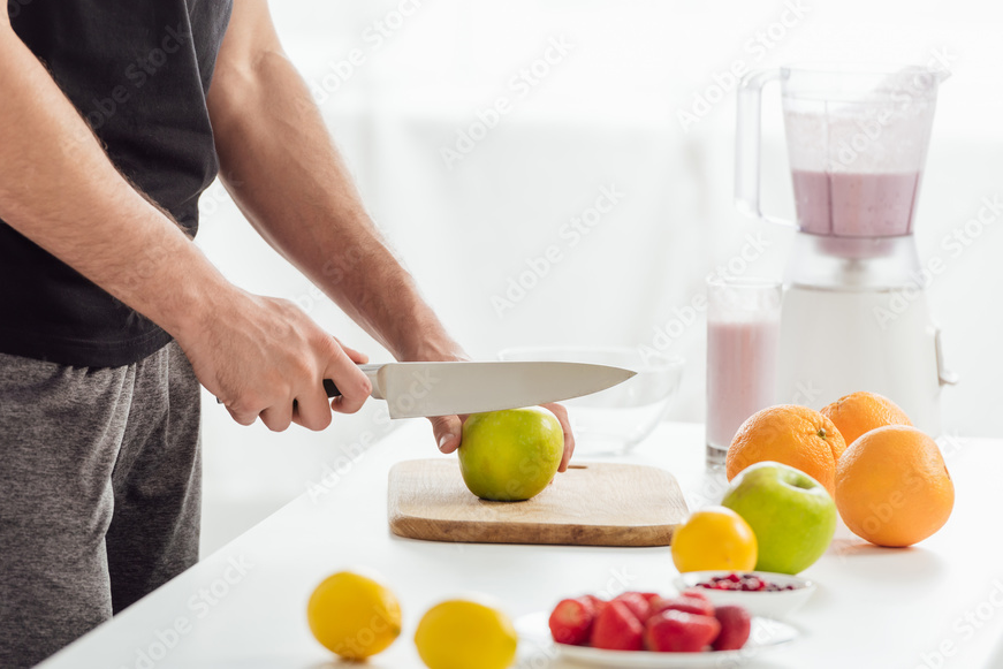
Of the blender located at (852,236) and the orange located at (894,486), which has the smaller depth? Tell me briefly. Pretty sure it's the orange.
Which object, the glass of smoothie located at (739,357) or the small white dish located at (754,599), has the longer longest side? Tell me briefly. Larger one: the glass of smoothie.
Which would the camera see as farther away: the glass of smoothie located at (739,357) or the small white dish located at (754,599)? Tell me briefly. The glass of smoothie is the more distant one.
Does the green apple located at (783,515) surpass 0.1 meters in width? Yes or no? No.
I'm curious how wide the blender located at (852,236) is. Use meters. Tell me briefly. About 0.14 meters, judging by the image.
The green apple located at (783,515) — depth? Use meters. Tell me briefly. Estimated at 1.17 meters.
